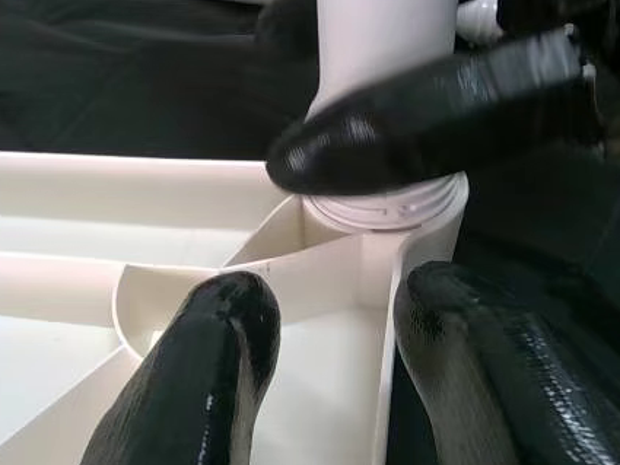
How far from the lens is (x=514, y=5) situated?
15.5 cm

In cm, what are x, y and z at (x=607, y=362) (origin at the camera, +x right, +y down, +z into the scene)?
(8.4, 3.7, 17.0)

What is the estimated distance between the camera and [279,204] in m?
0.193

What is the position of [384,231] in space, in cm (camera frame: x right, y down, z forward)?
(2.0, 0.0, 16.5)

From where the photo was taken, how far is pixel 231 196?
19.5 cm

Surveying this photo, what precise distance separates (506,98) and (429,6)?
0.091 ft

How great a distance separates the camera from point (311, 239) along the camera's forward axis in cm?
17.9

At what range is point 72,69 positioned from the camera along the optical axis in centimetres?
30.4

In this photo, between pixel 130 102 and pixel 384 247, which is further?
pixel 130 102

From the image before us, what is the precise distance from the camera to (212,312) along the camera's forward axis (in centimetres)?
7.7

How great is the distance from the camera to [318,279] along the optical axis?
0.174m

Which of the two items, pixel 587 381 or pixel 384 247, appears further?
pixel 384 247

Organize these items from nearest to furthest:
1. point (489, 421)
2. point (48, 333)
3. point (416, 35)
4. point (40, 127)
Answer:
point (489, 421)
point (416, 35)
point (48, 333)
point (40, 127)

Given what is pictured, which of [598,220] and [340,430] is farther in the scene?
[598,220]

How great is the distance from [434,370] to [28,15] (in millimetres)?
373

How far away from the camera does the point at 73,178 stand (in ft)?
0.658

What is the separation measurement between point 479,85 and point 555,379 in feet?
0.261

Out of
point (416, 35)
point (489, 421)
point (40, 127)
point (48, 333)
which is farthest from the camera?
point (40, 127)

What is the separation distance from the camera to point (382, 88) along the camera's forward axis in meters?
0.134

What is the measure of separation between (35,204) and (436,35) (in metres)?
0.152

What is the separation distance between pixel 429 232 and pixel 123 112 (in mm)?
168

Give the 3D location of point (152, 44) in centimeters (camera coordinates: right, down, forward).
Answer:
(-8.6, -10.2, 32.2)

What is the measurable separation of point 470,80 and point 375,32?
0.026m
